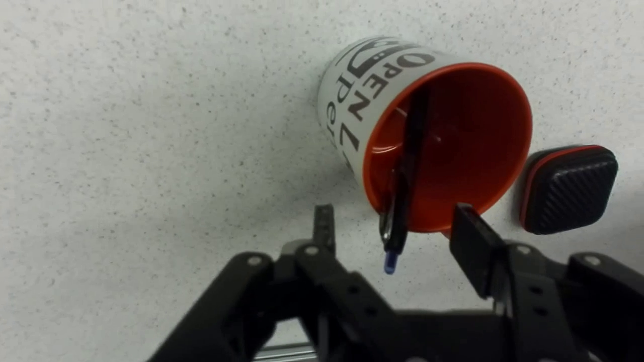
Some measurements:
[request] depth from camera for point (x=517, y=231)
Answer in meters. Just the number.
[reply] 0.342
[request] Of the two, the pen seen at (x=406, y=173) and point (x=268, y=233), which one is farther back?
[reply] point (x=268, y=233)
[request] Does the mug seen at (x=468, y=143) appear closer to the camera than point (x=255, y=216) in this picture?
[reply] yes
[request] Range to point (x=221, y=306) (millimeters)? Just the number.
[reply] 96
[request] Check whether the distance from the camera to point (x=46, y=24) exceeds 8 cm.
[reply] yes
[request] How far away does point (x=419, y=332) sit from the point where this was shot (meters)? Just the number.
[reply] 0.089
